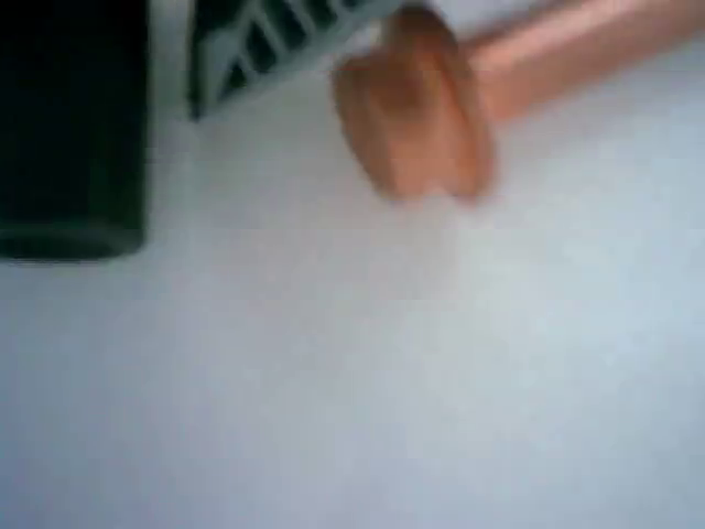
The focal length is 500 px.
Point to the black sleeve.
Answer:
[69, 122]

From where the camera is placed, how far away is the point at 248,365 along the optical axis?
131 mm

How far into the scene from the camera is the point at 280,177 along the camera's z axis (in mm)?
127

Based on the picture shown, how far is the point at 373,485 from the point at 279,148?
0.310 ft

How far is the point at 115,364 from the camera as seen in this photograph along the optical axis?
12.7 cm

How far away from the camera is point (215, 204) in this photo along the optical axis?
12.6 cm

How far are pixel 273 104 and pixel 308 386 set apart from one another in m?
0.074

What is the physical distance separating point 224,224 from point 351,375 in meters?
0.052

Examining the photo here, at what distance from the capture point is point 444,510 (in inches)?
5.59

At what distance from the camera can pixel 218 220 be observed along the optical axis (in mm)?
126

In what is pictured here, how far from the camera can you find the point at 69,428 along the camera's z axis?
0.127 metres

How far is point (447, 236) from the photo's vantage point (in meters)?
0.134

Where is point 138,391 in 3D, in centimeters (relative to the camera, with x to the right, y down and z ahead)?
(-5.8, 3.3, 12.8)

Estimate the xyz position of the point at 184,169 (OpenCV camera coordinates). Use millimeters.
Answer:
(-45, -24, 124)

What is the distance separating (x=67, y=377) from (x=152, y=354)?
2.1 cm
